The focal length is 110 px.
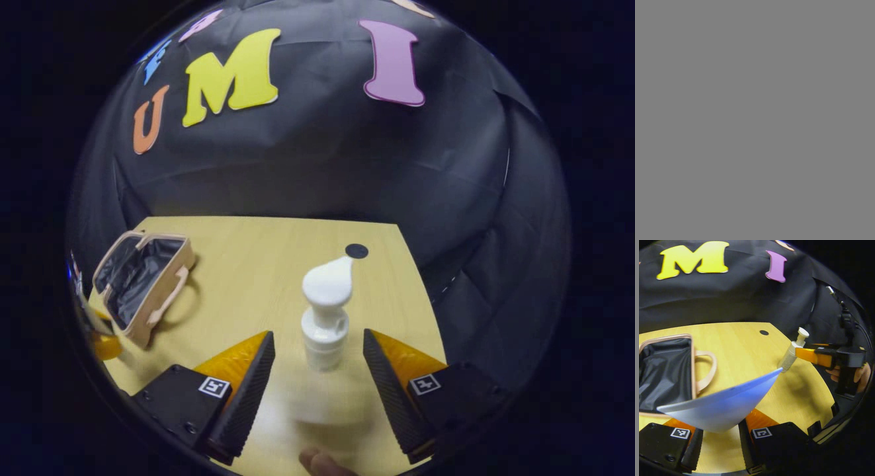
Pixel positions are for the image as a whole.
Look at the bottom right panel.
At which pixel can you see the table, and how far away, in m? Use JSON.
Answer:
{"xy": [743, 348], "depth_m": 0.432}

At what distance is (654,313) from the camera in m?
0.285

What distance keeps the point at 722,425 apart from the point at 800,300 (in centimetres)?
83.9

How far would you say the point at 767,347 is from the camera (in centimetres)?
48.1

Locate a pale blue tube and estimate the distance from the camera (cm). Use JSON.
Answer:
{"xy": [724, 407], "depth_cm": 6.4}

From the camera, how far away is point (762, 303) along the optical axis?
1.776ft

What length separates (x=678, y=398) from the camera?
0.197 m

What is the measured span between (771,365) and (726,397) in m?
0.354

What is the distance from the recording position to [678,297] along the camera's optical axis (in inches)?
12.11

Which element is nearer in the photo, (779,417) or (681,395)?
(681,395)

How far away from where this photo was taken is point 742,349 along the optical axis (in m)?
0.426

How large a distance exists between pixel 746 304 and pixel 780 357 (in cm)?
36.4

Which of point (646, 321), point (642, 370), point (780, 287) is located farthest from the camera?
point (780, 287)

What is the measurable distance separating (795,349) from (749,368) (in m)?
0.171

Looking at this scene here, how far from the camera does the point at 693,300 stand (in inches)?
14.30

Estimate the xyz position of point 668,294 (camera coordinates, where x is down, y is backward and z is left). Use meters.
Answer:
(-0.353, -0.265, 0.365)

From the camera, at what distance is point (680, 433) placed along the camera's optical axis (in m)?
0.045

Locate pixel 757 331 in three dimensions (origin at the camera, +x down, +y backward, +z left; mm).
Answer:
(-160, -563, -8)

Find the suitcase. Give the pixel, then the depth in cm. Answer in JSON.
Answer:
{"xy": [652, 374], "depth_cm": 20.0}

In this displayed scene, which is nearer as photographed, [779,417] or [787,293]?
[779,417]
